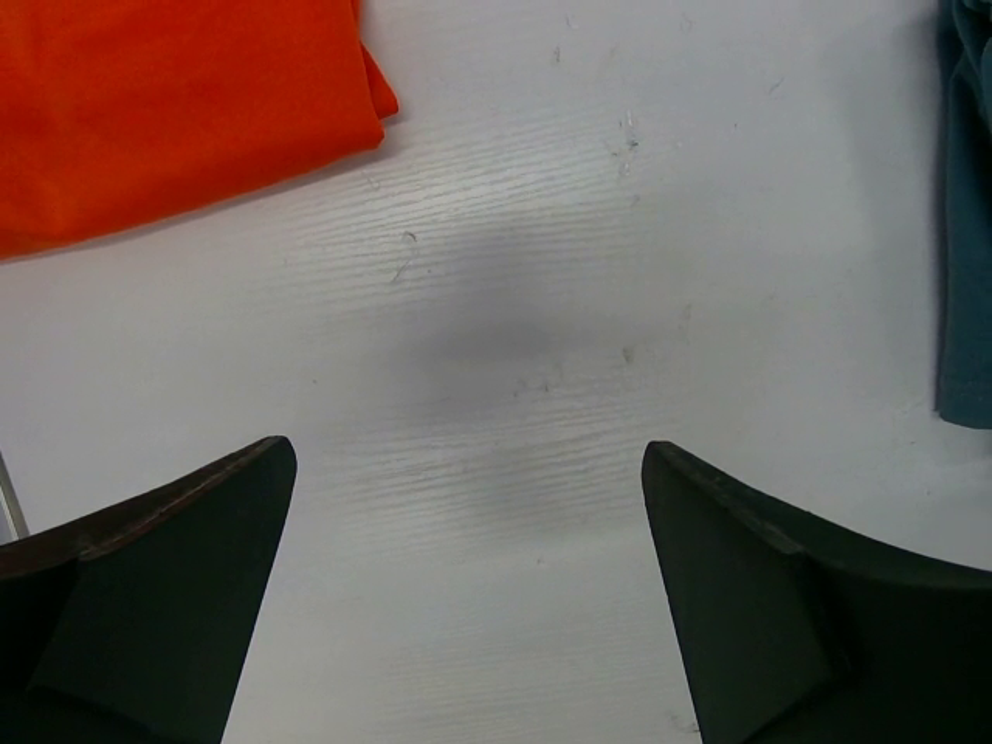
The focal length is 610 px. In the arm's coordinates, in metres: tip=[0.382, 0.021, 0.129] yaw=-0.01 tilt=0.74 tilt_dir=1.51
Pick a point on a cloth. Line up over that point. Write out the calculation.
Cloth: pixel (149, 109)
Where the gripper would land: (465, 384)
Gap right in the picture ≈ -0.111 m
Gap up in the picture ≈ 0.102 m
Picture right, in the arm's axes = (cos(yaw), sin(yaw)) = (cos(-0.01), sin(-0.01)) = (1.000, -0.010)
Picture up, in the arm's axes = (-sin(yaw), cos(yaw)) = (0.010, 1.000)
Move = gap right × picture right + gap up × picture up = -0.111 × (1.000, -0.010) + 0.102 × (0.010, 1.000) = (-0.110, 0.103) m
Target = tip + move = (0.382, 0.021) + (-0.110, 0.103) = (0.272, 0.124) m
Length of the move = √((-0.110)² + 0.103²) = 0.151 m
Lined up already (within 0.02 m)? 0.151 ≥ 0.02, so no
